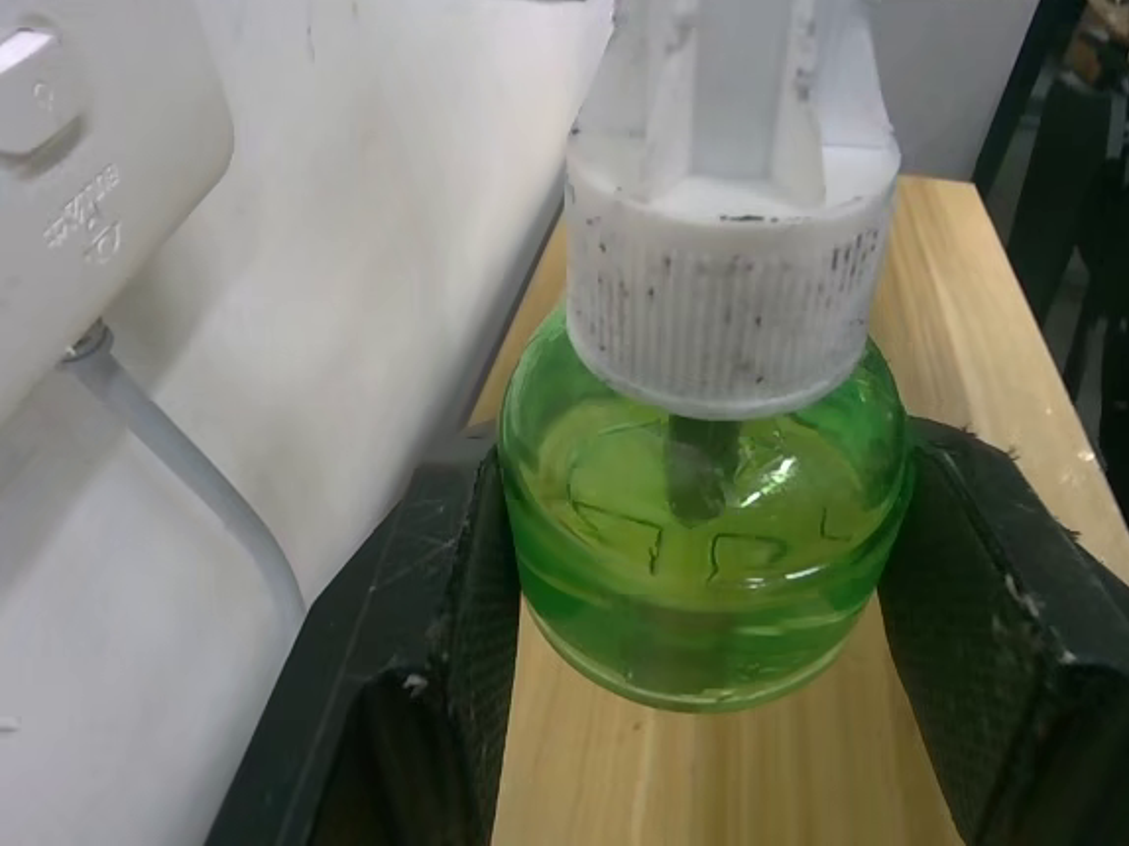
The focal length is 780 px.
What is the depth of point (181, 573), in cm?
19.7
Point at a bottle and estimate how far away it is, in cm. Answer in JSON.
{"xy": [699, 524], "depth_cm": 6.9}
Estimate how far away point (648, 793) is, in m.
0.25
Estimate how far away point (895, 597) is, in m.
0.08
